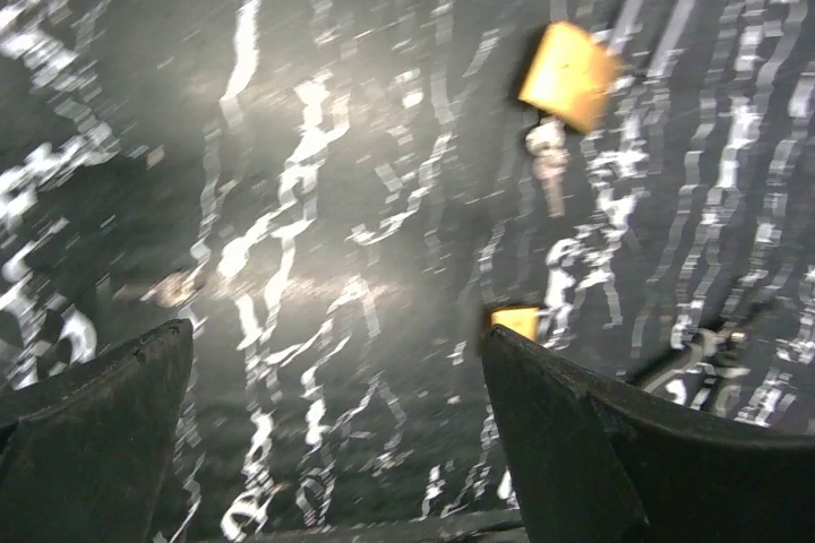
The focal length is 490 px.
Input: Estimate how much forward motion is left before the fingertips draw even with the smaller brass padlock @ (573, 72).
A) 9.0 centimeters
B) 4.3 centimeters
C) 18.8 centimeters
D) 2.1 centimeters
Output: C
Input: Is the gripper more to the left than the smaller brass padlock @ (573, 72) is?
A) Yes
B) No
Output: A
